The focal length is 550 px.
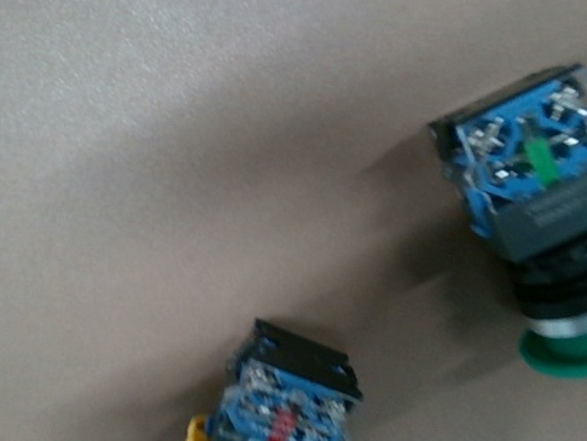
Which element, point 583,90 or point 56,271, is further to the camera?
point 56,271

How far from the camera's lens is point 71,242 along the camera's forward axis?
0.162m

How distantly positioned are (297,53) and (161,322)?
8.9 centimetres

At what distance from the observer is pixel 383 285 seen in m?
0.169

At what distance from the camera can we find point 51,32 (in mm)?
150

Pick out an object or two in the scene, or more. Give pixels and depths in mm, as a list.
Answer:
- red-cap button [275,433]: 146 mm

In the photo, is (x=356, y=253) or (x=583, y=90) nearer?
(x=583, y=90)

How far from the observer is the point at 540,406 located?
0.592ft

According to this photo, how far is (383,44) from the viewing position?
155mm

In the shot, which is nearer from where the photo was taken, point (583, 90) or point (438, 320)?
point (583, 90)

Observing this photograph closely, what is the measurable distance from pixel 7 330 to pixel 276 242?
0.283ft

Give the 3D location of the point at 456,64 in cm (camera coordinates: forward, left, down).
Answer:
(15.6, -4.6, -4.3)

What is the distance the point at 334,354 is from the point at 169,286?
0.179ft

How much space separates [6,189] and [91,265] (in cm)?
3.1

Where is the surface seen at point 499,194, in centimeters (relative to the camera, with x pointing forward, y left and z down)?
(14.2, -5.3, -0.7)

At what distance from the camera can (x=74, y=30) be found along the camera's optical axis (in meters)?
0.151

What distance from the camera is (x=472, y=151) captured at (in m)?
0.141

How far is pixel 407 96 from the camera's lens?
158mm
